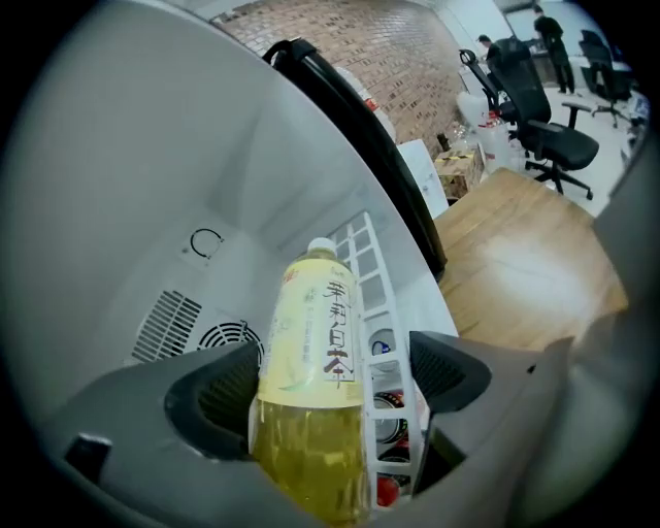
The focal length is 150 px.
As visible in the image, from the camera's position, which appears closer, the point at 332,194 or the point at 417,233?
the point at 332,194

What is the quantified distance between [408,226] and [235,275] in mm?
294

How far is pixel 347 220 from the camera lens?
0.757ft

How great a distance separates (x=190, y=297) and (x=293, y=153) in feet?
0.722

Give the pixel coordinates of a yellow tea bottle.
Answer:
[310,360]

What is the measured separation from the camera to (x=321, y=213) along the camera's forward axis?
0.742ft

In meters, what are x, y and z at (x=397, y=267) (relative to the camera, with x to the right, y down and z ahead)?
(0.130, 0.013, 0.296)

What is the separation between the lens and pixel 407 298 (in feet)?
1.008

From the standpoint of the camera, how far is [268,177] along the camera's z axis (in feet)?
0.625

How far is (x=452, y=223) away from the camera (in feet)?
1.242

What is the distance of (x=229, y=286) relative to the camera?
197 millimetres

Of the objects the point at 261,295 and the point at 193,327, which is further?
the point at 261,295

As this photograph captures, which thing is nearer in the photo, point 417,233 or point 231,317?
point 231,317

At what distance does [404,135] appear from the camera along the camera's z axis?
105.6 centimetres

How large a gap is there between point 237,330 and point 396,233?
0.274 metres

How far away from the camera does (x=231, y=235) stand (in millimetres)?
230

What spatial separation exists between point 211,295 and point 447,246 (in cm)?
50.6

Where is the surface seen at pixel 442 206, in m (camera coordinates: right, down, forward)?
(0.633, -0.310, 0.754)
